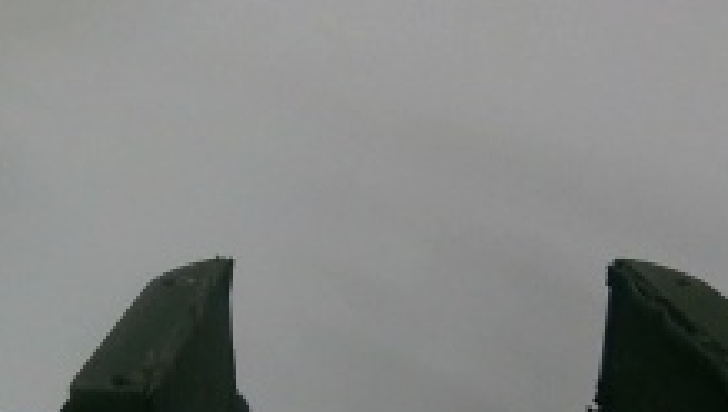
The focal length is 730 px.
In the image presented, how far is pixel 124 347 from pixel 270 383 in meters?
0.089

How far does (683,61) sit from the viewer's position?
0.210m

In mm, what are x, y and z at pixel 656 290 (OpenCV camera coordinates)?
(34, 10, 84)

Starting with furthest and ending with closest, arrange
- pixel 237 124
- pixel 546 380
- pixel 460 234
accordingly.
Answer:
1. pixel 237 124
2. pixel 460 234
3. pixel 546 380

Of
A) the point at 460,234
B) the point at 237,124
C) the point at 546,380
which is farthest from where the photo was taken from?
the point at 237,124

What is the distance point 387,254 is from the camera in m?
0.178

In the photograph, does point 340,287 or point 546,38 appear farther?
point 546,38

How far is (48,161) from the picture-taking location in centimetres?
20.2

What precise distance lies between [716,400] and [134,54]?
198 mm

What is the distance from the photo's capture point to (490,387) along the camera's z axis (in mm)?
156

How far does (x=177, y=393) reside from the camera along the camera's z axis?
72mm

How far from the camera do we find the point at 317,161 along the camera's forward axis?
19.6 centimetres

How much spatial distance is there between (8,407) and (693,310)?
145mm

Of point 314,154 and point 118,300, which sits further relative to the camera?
point 314,154

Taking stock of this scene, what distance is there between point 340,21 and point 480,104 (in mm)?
54

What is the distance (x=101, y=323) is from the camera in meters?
0.170

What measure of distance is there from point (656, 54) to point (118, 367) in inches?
7.39

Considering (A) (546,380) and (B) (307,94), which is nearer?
(A) (546,380)

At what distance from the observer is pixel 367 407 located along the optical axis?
0.155 metres

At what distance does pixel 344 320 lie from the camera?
0.168m

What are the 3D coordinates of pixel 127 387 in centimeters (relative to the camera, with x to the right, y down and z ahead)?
(-2.2, 1.7, 6.6)

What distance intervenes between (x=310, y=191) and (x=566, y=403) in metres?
0.083

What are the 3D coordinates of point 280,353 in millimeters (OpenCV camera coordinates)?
(-19, 34, 163)
